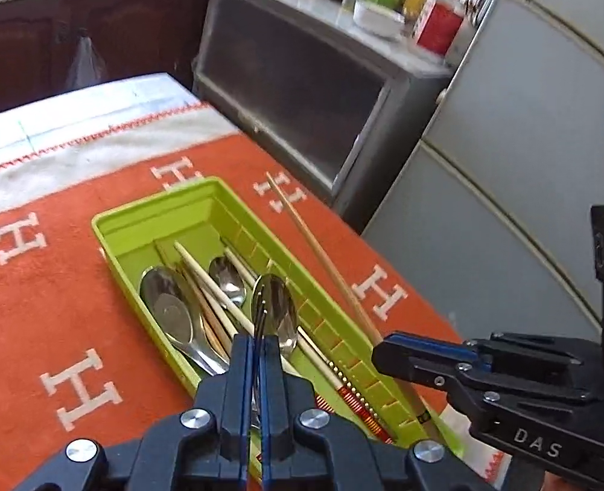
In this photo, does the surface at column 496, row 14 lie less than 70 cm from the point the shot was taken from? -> yes
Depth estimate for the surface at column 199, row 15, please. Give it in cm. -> 88.0 cm
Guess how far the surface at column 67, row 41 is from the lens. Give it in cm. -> 65.7 cm
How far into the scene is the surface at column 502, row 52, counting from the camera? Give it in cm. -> 47.9 cm
